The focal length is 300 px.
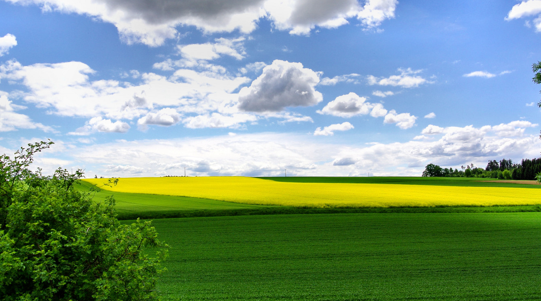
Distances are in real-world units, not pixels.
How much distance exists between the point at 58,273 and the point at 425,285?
9.45 meters

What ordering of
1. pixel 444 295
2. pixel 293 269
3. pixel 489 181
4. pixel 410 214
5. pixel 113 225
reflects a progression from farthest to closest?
1. pixel 489 181
2. pixel 410 214
3. pixel 293 269
4. pixel 444 295
5. pixel 113 225

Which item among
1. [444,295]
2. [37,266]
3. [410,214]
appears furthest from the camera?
[410,214]

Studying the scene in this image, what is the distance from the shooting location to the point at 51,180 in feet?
16.2

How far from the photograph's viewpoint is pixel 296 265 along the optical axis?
36.1 ft

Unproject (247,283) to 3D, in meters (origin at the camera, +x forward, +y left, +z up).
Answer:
(9.28, 0.72, -4.08)

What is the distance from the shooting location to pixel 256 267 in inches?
421

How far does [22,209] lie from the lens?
386 cm

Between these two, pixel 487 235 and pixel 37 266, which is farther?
pixel 487 235

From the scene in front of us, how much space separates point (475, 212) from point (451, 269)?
1695 centimetres

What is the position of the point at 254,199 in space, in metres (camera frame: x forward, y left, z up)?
(29.66, 1.60, -4.79)

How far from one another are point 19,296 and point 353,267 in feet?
31.7

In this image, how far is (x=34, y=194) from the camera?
4.30 meters

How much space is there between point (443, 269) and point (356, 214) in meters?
11.3

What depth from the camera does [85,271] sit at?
12.9ft

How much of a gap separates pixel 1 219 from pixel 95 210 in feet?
3.79

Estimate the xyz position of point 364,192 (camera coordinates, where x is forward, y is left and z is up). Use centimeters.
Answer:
(3664, -1134, -510)

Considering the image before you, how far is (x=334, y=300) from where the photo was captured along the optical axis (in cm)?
814

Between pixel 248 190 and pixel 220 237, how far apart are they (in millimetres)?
26003

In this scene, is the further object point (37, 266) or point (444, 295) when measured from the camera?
point (444, 295)

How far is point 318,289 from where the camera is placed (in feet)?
29.0

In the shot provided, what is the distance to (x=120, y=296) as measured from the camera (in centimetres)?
391
